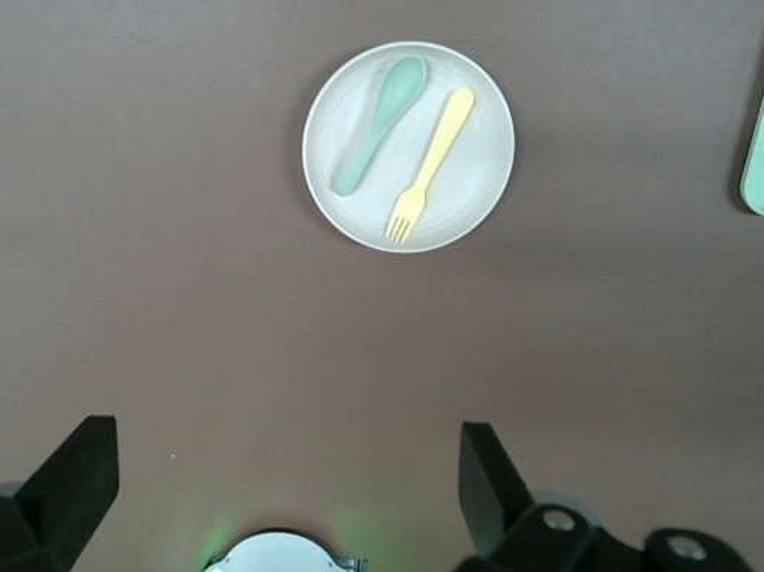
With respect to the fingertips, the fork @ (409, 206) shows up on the right side of the frame.
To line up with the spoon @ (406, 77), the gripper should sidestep right.
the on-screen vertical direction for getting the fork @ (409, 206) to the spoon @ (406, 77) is up
